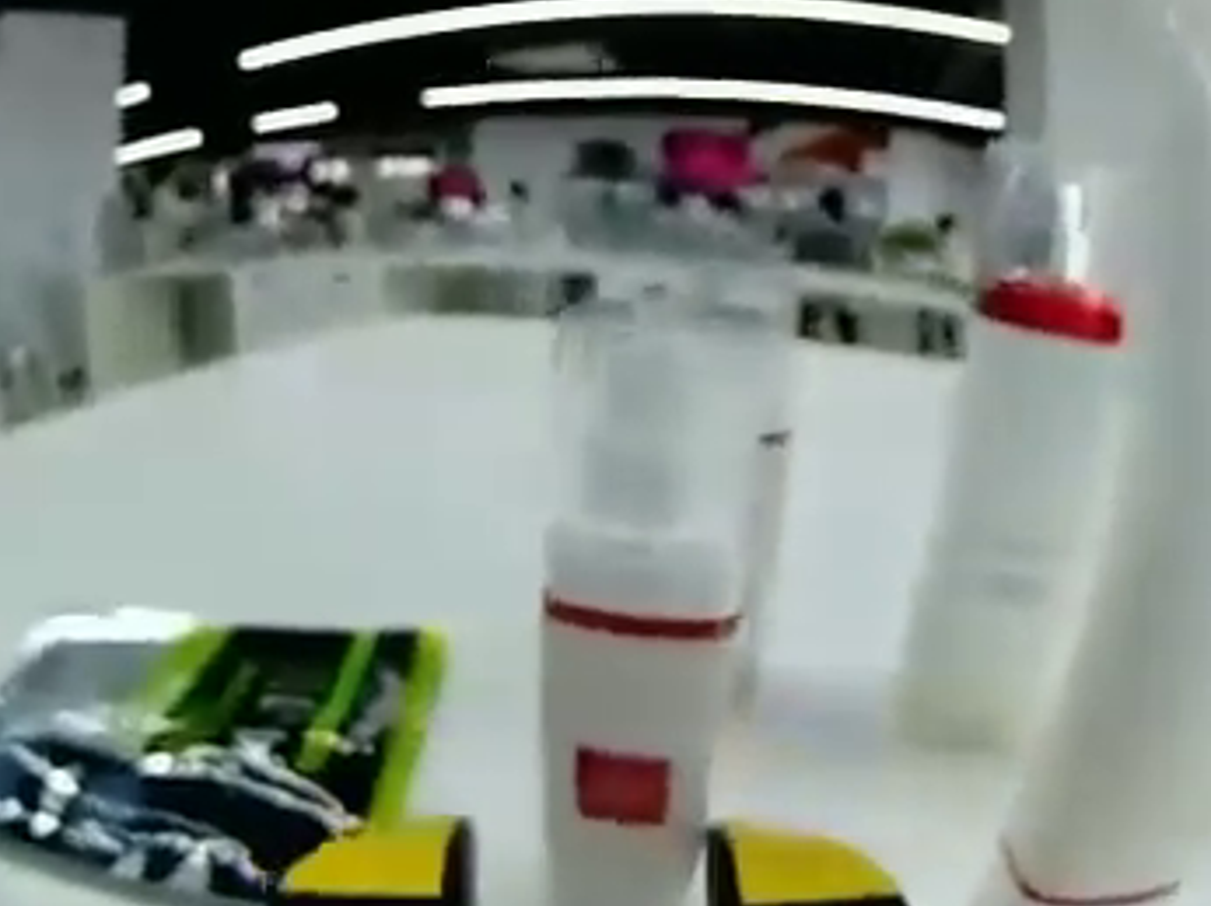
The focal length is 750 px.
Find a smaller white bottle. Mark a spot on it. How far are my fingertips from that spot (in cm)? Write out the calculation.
Where the fingertips would meet: at (658, 806), depth ≈ 12.8 cm
Smaller white bottle: at (645, 533), depth ≈ 10.1 cm
Forward = object depth - fingertip depth = 10.1 - 12.8 = -2.7 cm
Right of the fingertips ≈ -0.5 cm
Down from the fingertips ≈ -5.1 cm
Total distance = √(forward² + right² + down²) = √((-2.7)² + (-0.5)² + (-5.1)²) = 5.8 cm
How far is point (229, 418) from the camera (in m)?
0.51
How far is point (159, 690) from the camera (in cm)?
20.1
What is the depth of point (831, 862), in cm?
9.3
